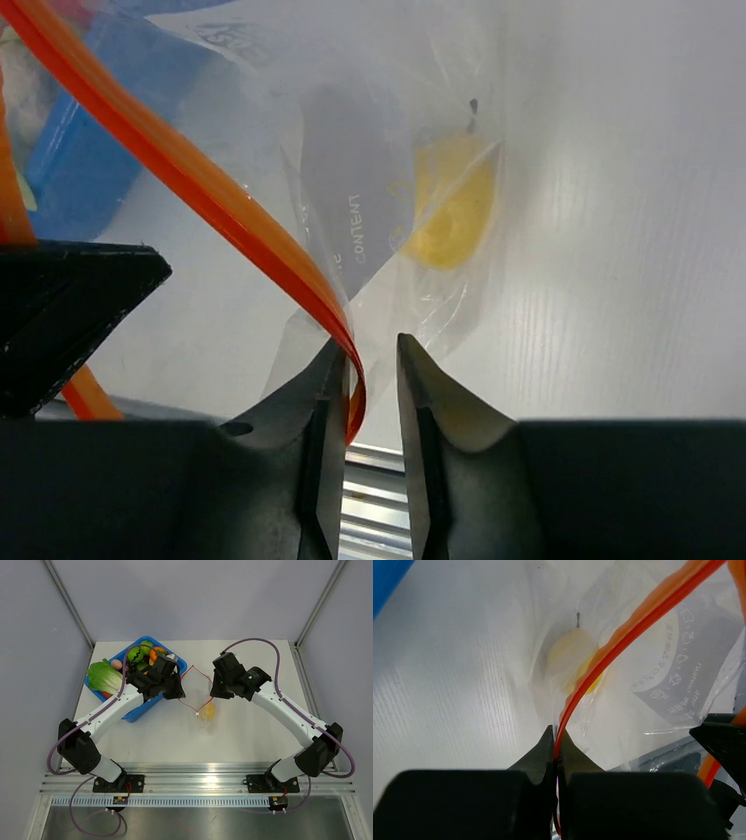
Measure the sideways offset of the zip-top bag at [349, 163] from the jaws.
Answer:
Left: 1.8 cm.
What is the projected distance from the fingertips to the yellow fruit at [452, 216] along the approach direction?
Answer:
17.1 cm.
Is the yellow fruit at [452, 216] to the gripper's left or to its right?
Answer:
Right.
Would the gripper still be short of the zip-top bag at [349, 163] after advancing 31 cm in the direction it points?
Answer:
No.
